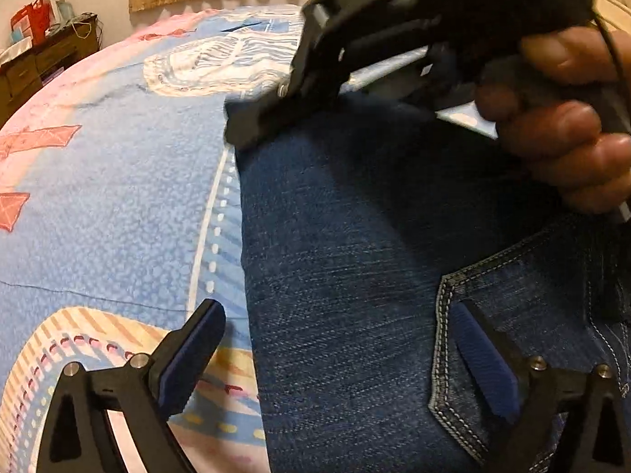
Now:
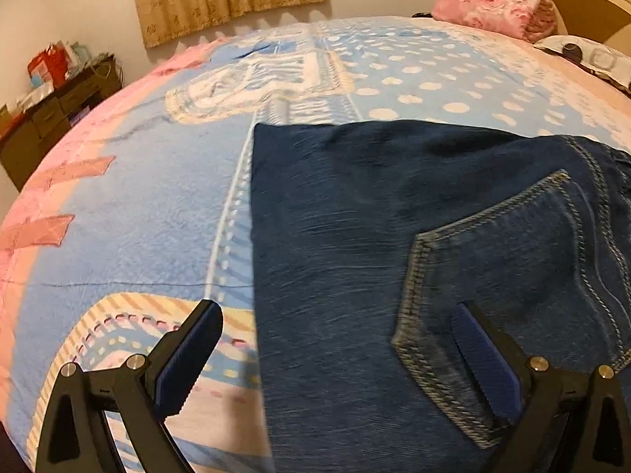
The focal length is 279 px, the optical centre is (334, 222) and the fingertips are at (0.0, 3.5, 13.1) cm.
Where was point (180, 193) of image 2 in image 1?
[152, 182]
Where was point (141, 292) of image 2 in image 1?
[104, 310]
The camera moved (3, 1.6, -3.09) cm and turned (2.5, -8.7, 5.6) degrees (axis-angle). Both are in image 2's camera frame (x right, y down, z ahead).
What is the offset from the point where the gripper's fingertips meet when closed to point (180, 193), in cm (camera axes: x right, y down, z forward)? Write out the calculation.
Same point in image 1: (152, 182)
Lens distortion: too large to triangulate
Depth by eye ≈ 21.9 cm
Right of the camera ≈ -13.7 cm
Down from the camera ≈ -2.5 cm
Offset = (right, down, depth) − fingertips = (-13.7, -2.5, 21.9) − (0.0, 3.5, 13.1) = (-13.7, -6.0, 8.8) cm
Between the fingers? no
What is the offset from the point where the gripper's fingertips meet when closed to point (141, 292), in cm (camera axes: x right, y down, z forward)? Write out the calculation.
Same point in image 1: (104, 310)
Lens distortion: too large to triangulate
Depth by eye ≈ 15.1 cm
Right of the camera ≈ -13.1 cm
Down from the camera ≈ 4.8 cm
Offset = (right, down, depth) − fingertips = (-13.1, 4.8, 15.1) − (0.0, 3.5, 13.1) = (-13.1, 1.3, 2.0) cm
Between the fingers? no
